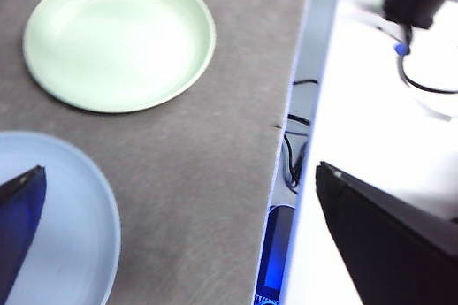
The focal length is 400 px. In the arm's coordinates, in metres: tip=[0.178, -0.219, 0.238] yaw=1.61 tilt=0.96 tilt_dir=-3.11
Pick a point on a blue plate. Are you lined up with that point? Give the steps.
Blue plate: pixel (73, 228)
Going straight down, the gripper lands at: (183, 292)
Gap right in the image ≈ -0.092 m
Gap up in the image ≈ 0.049 m
Image right, in the arm's axes = (cos(yaw), sin(yaw)) = (cos(1.61), sin(1.61)) = (-0.039, 0.999)
Image up, in the arm's axes = (-sin(yaw), cos(yaw)) = (-0.999, -0.039)
Move = gap right × image right + gap up × image up = -0.092 × (-0.039, 0.999) + 0.049 × (-0.999, -0.039) = (-0.045, -0.094) m
Goal = tip + move = (0.178, -0.219) + (-0.045, -0.094) = (0.133, -0.313) m
Distance to move = √((-0.045)² + (-0.094)²) = 0.104 m
Lined up (within 0.02 m)? 0.104 ≥ 0.02, so no
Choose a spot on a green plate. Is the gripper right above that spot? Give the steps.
Green plate: pixel (119, 38)
Going straight down, the gripper lands at: (183, 292)
Gap right in the image ≈ -0.070 m
Gap up in the image ≈ 0.260 m
Image right, in the arm's axes = (cos(yaw), sin(yaw)) = (cos(1.61), sin(1.61)) = (-0.039, 0.999)
Image up, in the arm's axes = (-sin(yaw), cos(yaw)) = (-0.999, -0.039)
Move = gap right × image right + gap up × image up = -0.070 × (-0.039, 0.999) + 0.260 × (-0.999, -0.039) = (-0.257, -0.080) m
Goal = tip + move = (0.178, -0.219) + (-0.257, -0.080) = (-0.079, -0.299) m
Distance to move = √((-0.257)² + (-0.080)²) = 0.269 m
Lined up (within 0.02 m)? 0.269 ≥ 0.02, so no
